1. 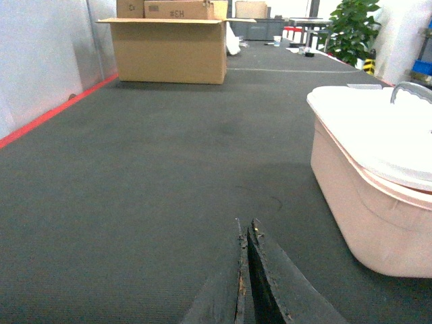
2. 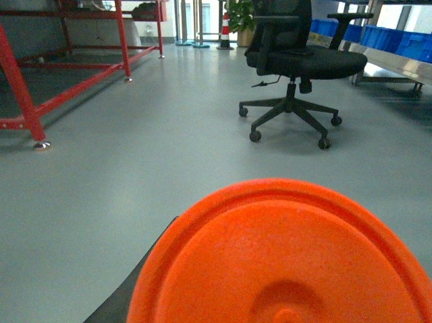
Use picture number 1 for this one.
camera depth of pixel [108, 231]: 40 centimetres
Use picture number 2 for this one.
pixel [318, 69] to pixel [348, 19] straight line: 54 centimetres
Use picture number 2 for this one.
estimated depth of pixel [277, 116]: 185 centimetres
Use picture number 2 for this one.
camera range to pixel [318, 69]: 122 centimetres
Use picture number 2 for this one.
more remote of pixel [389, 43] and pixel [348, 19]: pixel [389, 43]
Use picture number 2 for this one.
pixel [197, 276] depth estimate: 9 centimetres
